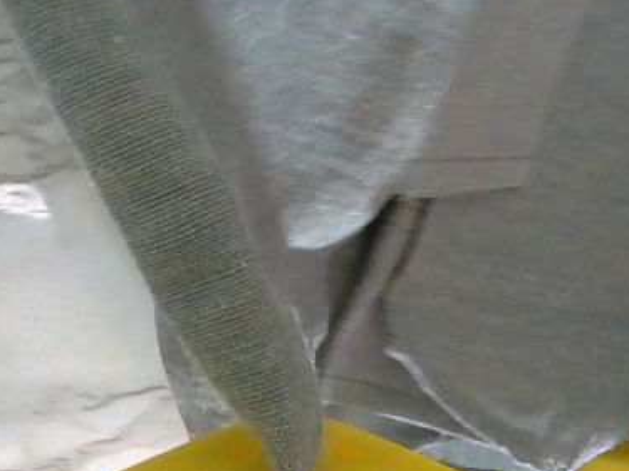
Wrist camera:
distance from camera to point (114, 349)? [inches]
~5.5 inches

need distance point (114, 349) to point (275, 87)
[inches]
~2.6 inches

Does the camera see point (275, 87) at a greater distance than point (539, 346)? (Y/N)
N

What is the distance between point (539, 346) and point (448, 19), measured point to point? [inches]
~3.6 inches

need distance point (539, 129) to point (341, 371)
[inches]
~3.2 inches

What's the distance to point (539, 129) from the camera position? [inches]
~6.8 inches

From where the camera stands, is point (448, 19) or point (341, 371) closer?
point (448, 19)

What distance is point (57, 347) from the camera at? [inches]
~5.1 inches

